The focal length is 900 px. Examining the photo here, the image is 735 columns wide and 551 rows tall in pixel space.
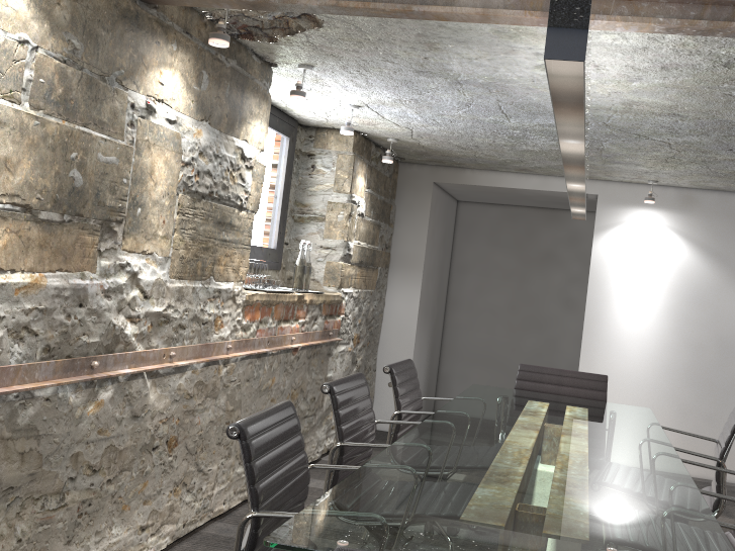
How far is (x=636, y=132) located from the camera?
4785mm

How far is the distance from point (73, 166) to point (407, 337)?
4.60 meters

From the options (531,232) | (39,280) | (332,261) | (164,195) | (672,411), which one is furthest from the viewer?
(531,232)

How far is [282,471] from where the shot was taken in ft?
7.57

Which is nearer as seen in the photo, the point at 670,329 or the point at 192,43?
the point at 192,43

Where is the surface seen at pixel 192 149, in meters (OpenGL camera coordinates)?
(-0.68, 0.49, -3.52)

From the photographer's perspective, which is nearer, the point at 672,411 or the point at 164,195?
the point at 164,195

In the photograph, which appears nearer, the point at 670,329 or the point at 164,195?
the point at 164,195

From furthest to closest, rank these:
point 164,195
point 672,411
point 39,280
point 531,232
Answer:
point 531,232 > point 672,411 > point 164,195 > point 39,280

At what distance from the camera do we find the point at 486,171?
276 inches

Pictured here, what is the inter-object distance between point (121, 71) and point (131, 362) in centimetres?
101

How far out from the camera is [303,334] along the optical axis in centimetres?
511

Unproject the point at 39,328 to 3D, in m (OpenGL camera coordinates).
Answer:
(-0.97, -0.15, -2.71)

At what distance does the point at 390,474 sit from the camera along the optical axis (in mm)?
2324

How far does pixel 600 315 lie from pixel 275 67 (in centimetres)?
358

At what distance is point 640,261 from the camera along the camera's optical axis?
22.0 feet

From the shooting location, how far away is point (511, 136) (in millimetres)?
5408

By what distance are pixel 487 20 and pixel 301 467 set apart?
4.88ft

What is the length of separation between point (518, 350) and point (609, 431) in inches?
187

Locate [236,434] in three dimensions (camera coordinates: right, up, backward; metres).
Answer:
(-0.30, -0.37, -2.11)

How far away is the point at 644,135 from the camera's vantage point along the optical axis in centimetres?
486

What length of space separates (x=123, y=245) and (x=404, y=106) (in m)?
2.17

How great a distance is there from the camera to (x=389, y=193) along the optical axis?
691 centimetres
